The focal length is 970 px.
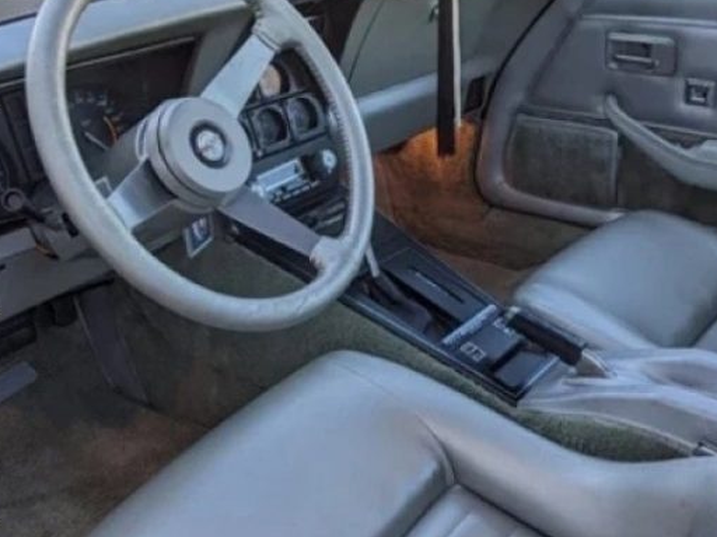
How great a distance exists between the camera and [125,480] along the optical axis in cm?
205

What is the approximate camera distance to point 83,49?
4.97 ft

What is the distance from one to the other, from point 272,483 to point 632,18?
1.63 m

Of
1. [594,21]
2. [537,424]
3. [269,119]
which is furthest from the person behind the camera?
[594,21]

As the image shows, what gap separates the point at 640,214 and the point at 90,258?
1143 mm

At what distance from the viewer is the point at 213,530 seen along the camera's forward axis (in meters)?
1.19

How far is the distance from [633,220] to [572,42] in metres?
0.66

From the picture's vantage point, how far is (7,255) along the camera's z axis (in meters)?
1.62

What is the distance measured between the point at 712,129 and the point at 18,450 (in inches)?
68.8

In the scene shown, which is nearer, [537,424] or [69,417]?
[537,424]

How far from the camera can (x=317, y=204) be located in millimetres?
1937

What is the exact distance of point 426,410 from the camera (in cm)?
138

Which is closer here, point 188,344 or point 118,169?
point 118,169

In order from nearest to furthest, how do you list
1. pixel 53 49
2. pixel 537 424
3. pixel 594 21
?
pixel 53 49 < pixel 537 424 < pixel 594 21

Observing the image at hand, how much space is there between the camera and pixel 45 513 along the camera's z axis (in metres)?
1.95

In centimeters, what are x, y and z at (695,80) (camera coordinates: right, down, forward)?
(79, -44, 229)

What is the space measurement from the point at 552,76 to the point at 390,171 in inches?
22.2

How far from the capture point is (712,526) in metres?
1.07

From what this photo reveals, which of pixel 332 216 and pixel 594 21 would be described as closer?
pixel 332 216

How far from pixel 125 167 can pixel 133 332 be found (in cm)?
81

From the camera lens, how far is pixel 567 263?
192cm

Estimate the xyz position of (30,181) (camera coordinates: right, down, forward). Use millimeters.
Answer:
(-552, -146, 1645)

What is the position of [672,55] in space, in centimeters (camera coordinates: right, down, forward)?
(74, -50, 231)
